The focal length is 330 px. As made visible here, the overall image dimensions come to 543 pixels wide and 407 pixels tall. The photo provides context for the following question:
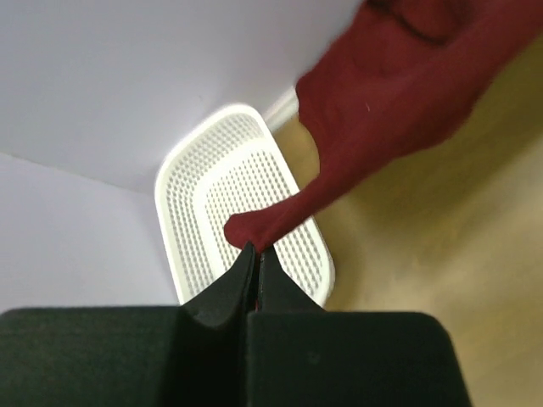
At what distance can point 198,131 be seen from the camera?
1.841 ft

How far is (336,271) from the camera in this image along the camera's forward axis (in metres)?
0.469

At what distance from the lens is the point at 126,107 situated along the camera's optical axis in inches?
19.13

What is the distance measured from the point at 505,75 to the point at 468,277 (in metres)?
0.256

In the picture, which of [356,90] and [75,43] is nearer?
[75,43]

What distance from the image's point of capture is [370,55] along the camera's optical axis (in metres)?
0.488

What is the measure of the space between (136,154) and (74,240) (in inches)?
6.97

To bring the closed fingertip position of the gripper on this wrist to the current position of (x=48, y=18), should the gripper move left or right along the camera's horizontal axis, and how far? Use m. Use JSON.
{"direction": "left", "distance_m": 0.241}

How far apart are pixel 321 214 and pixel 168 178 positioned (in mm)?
286

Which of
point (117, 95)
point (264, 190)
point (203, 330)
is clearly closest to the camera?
point (203, 330)

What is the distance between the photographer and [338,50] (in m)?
0.531

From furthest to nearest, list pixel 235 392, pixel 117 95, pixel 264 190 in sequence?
1. pixel 264 190
2. pixel 117 95
3. pixel 235 392

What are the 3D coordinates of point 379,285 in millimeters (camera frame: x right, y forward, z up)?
(139, 435, -101)

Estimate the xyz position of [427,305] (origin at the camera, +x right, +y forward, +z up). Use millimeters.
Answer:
(187, 402, -119)

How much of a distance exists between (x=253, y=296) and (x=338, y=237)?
40.0 cm

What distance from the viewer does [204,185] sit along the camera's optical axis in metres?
0.632

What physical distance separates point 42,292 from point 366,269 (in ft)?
1.298

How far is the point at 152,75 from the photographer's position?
470 millimetres

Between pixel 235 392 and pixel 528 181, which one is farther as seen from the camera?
pixel 528 181

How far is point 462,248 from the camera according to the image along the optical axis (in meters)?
0.395

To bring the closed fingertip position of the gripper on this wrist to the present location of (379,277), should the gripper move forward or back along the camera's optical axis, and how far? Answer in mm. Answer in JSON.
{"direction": "forward", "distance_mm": 288}

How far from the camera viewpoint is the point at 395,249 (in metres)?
0.434

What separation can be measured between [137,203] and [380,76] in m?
0.449

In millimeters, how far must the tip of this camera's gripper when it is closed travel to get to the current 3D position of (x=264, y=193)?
410

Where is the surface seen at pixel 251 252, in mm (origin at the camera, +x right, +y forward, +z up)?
(-9, 128, -17)

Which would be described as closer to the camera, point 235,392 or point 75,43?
point 235,392

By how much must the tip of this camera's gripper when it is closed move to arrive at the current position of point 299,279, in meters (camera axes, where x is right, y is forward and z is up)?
(0.041, 0.321, -0.085)
